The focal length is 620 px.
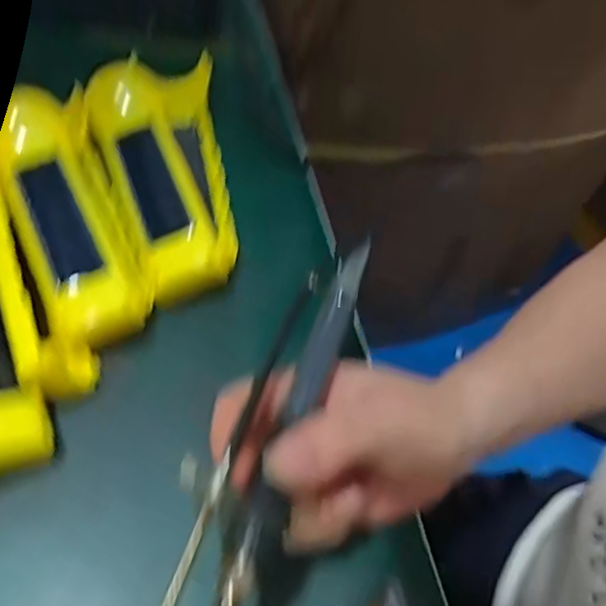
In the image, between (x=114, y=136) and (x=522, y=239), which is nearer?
(x=114, y=136)

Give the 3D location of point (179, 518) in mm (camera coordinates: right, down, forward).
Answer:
(-59, 104, 298)

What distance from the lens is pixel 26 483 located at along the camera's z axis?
0.28m

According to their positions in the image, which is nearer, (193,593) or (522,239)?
(193,593)

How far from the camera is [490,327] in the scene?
1.36 meters

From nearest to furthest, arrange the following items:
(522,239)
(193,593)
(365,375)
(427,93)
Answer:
(193,593) < (365,375) < (427,93) < (522,239)

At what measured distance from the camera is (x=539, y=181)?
109.8cm

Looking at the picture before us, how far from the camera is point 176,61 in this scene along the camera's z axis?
0.46 metres

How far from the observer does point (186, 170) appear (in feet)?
1.21

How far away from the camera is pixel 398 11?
60.4cm

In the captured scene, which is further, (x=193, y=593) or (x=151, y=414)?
(x=151, y=414)

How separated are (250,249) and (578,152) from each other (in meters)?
0.82

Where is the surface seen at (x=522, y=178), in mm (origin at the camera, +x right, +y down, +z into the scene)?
(386, -220, 1089)

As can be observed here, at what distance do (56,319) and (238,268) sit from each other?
10.1 centimetres

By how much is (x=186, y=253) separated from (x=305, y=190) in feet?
0.33

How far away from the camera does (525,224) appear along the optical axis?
130.6cm

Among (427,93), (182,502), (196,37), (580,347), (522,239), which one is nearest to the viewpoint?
(182,502)

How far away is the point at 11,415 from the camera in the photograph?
269 mm

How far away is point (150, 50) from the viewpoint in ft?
1.50

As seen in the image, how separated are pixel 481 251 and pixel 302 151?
1099 millimetres

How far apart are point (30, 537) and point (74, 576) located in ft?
0.09

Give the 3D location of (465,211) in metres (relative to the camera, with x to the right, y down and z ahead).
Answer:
(0.330, -0.186, 1.253)
